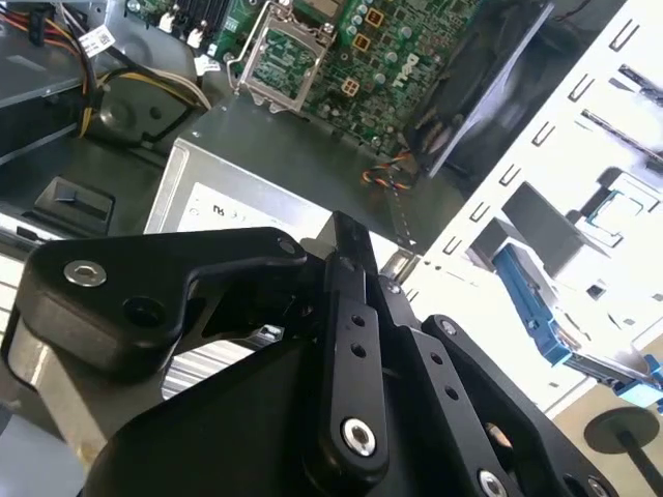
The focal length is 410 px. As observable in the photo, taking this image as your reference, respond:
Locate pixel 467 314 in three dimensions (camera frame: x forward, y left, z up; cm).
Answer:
(45.7, -15.3, -7.4)

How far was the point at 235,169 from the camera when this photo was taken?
0.682 feet

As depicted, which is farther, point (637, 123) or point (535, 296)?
point (637, 123)

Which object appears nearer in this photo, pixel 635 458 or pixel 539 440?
pixel 539 440

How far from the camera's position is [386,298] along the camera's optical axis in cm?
11.5

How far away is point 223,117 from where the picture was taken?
25.1 cm

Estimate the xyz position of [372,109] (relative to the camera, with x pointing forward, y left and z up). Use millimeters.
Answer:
(331, -34, 112)

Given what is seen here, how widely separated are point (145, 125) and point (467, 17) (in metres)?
0.271

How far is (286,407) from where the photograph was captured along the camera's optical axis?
7.1 centimetres

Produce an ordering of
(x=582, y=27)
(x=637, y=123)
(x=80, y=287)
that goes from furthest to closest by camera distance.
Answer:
1. (x=637, y=123)
2. (x=582, y=27)
3. (x=80, y=287)

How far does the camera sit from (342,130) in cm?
34.1

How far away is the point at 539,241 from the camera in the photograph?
289mm

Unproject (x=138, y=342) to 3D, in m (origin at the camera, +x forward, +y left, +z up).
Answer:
(0.064, 0.030, -0.015)

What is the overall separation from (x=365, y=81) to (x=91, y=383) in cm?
30.3

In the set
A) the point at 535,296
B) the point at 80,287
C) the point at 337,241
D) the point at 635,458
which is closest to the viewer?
the point at 80,287

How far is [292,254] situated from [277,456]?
56mm

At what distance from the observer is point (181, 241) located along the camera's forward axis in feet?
0.301

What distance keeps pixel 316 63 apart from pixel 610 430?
234.3cm

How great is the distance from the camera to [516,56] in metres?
0.177

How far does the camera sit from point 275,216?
0.222 metres

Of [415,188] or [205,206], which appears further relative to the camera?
[415,188]

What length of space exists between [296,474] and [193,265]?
0.151 feet

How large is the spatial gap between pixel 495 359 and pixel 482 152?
14.39 inches
